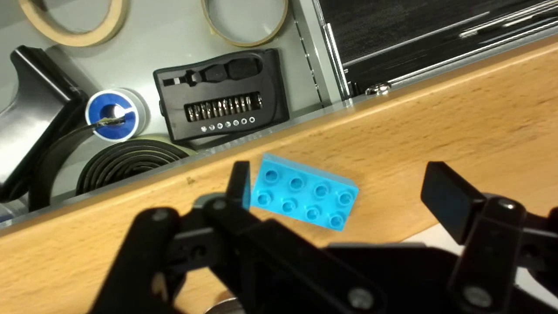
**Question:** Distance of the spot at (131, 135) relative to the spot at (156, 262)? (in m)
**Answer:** approx. 0.306 metres

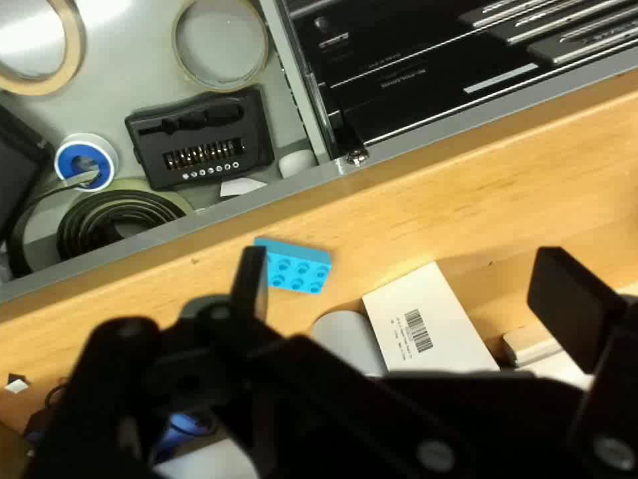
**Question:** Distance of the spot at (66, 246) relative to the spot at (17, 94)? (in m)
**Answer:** approx. 0.159 metres

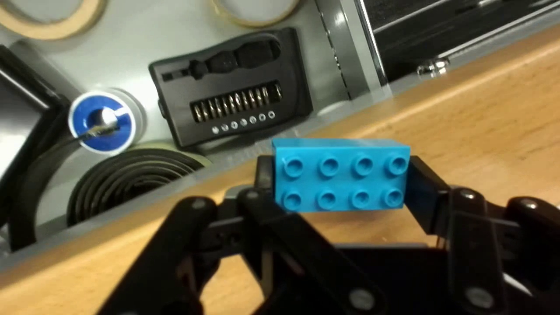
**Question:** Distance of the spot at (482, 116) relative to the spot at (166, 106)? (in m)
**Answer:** approx. 0.244 metres

